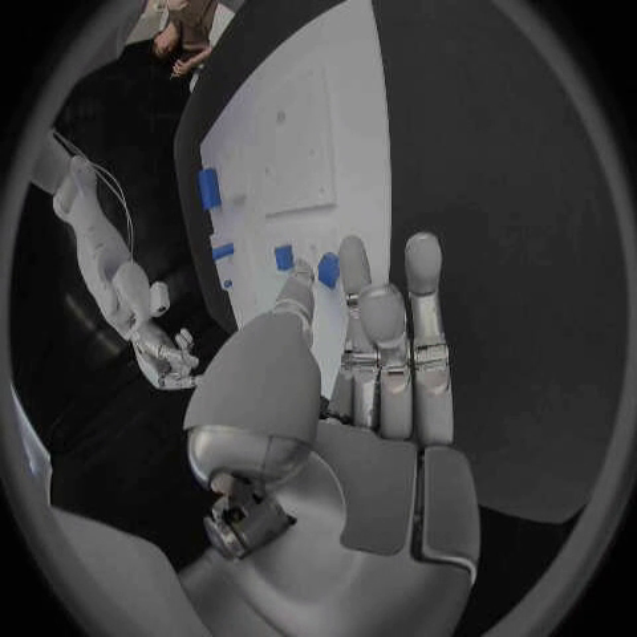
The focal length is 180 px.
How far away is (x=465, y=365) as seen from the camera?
131 mm

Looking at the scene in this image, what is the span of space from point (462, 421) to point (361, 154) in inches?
9.14

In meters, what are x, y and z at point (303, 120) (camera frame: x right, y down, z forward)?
(-0.017, -0.147, 0.128)

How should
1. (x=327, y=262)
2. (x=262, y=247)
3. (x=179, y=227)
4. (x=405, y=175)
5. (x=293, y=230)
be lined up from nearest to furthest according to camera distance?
(x=405, y=175), (x=327, y=262), (x=293, y=230), (x=262, y=247), (x=179, y=227)

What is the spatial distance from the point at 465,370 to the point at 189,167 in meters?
0.643

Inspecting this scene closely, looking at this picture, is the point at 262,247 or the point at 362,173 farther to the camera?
the point at 262,247

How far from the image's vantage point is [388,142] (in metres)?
0.107

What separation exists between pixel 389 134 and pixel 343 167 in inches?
1.79

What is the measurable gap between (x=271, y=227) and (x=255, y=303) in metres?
0.131

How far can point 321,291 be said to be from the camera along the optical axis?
19.7 cm

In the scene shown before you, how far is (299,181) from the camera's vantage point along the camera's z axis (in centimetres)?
15.7

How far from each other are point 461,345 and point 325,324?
14.6 centimetres

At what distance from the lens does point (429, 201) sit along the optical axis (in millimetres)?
108

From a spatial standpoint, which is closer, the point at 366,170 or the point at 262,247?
the point at 366,170

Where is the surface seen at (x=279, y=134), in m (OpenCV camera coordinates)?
(-0.044, -0.154, 0.149)

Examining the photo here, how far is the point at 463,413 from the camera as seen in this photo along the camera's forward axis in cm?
14.4

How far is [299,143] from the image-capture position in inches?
5.53

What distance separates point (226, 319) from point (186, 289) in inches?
27.40

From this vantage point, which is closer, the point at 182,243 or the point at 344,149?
the point at 344,149

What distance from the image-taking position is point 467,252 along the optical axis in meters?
0.103

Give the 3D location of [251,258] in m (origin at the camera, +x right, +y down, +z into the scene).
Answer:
(-0.109, -0.075, 0.263)

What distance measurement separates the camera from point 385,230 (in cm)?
13.5

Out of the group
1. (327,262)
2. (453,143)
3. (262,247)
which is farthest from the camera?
(262,247)
